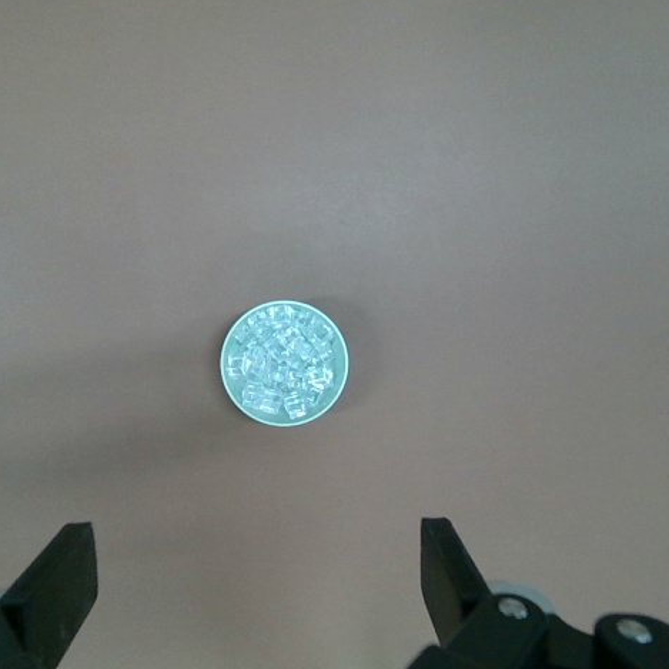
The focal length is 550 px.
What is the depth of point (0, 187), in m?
0.605
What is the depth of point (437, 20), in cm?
59.4
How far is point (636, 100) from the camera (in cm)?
60.8
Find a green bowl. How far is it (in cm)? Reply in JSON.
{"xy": [230, 347], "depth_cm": 58.8}
